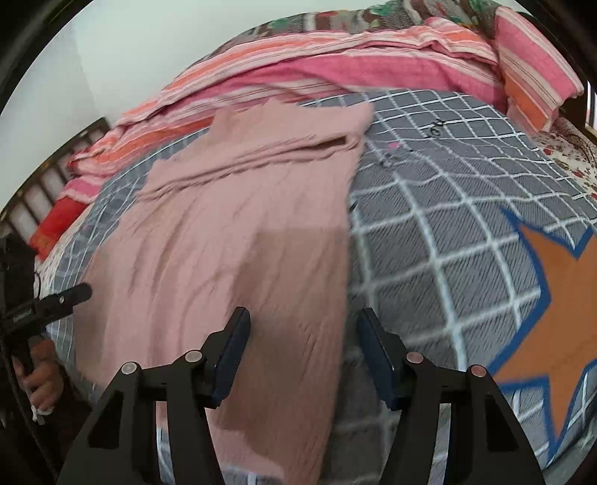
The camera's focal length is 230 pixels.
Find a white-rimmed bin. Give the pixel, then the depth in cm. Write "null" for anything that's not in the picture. null
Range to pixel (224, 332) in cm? About 9.0 cm.
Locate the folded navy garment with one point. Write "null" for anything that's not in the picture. null
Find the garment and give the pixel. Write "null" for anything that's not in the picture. (231, 231)
